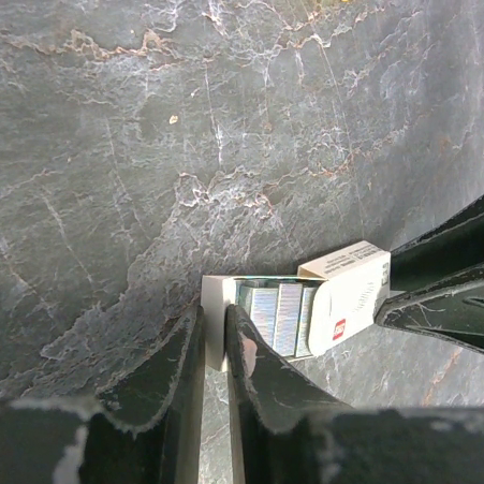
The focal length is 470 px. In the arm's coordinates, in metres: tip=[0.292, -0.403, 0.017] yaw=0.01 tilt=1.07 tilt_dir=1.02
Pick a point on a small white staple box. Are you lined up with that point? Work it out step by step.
Small white staple box: pixel (350, 273)
Where the gripper would land if it went straight down: (198, 314)
Offset right in the picture ≈ 0.063 m
Offset up in the picture ≈ 0.010 m
Picture right, in the arm's axes = (cos(yaw), sin(yaw)) = (cos(0.01), sin(0.01)) = (1.000, 0.010)
Picture up, in the arm's axes = (-sin(yaw), cos(yaw)) = (-0.010, 1.000)
Move = offset right × picture right + offset up × picture up = 0.063 × (1.000, 0.010) + 0.010 × (-0.010, 1.000) = (0.063, 0.011) m
New position = tip + move = (0.292, -0.403) + (0.063, 0.011) = (0.355, -0.392) m
Length of the move = √(0.063² + 0.011²) = 0.064 m
Lined up (within 0.02 m)? 0.064 ≥ 0.02, so no
